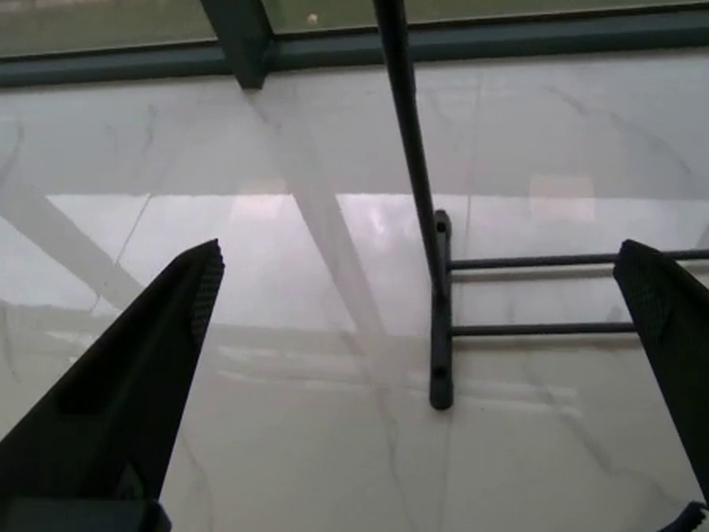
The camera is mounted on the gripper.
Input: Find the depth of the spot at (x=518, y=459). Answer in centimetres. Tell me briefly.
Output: The distance between the lens and the spot at (x=518, y=459) is 77 centimetres.
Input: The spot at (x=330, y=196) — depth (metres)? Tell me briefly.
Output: Measured from the camera, the spot at (x=330, y=196) is 1.15 metres away.
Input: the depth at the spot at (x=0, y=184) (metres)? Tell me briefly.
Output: Relative to the camera, the spot at (x=0, y=184) sits at a depth of 1.41 metres.
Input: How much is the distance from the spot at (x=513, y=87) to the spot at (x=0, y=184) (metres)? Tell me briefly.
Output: The Euclidean distance from the spot at (x=513, y=87) to the spot at (x=0, y=184) measures 1.37 metres.
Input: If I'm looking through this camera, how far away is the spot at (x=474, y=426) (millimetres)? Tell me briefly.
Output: From the lens, the spot at (x=474, y=426) is about 812 millimetres away.
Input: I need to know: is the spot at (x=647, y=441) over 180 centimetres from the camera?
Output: No
